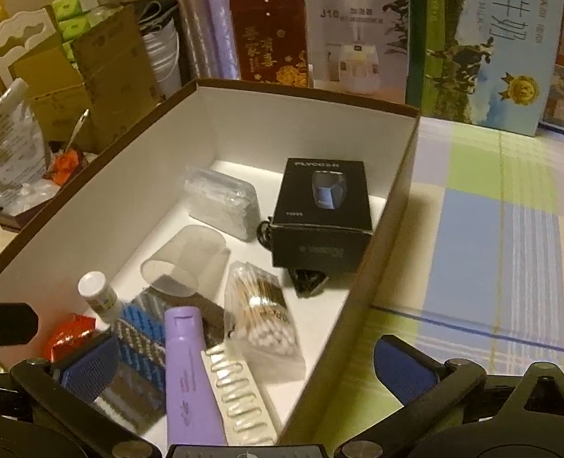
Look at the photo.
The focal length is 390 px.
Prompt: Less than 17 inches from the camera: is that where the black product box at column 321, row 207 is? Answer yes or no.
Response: Yes

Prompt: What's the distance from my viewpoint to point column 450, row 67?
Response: Around 17.6 inches

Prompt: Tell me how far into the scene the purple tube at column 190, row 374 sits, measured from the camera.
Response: Around 10.1 inches

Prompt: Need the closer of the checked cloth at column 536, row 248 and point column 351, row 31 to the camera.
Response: The checked cloth at column 536, row 248

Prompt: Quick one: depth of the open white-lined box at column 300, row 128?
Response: Around 15.4 inches

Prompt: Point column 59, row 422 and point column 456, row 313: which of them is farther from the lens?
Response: Point column 456, row 313

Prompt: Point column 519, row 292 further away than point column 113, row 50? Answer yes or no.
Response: No

